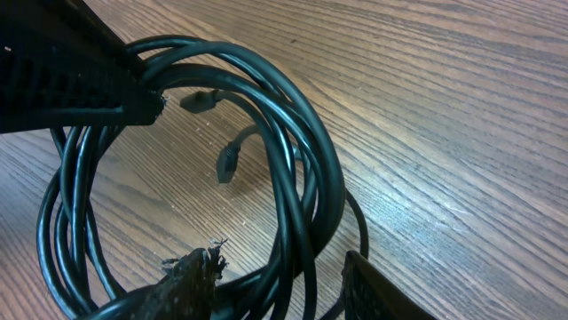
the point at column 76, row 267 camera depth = 13 cm.
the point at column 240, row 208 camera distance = 24 cm.
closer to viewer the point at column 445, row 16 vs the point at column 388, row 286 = The point at column 388, row 286.
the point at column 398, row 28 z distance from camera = 25 cm.
